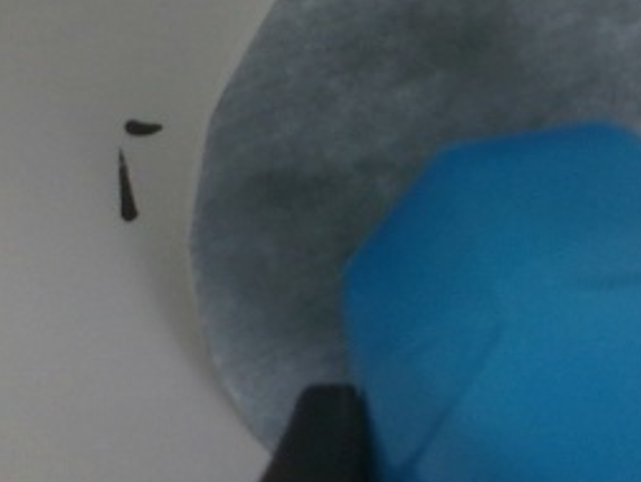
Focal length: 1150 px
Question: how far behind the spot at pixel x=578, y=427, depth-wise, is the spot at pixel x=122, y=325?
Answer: about 3.1 cm

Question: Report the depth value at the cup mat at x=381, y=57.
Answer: about 12.6 cm

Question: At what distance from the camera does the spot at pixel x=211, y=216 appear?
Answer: about 13.3 cm

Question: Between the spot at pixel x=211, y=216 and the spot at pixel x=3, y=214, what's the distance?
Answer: about 2.9 cm

